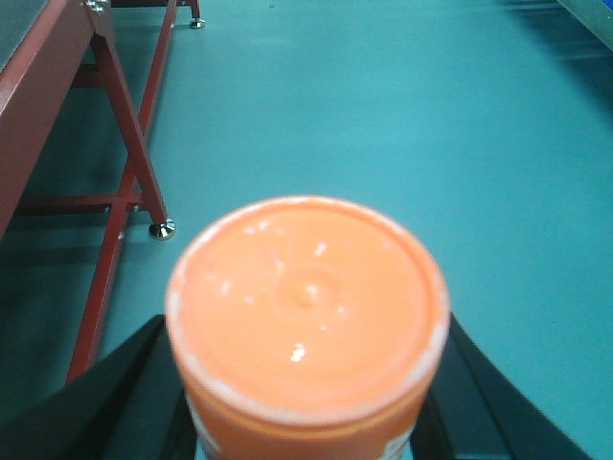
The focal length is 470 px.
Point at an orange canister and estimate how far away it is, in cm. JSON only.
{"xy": [307, 306], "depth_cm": 9.9}
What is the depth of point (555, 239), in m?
1.41
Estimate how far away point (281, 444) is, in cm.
8.5
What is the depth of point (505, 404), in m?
0.09
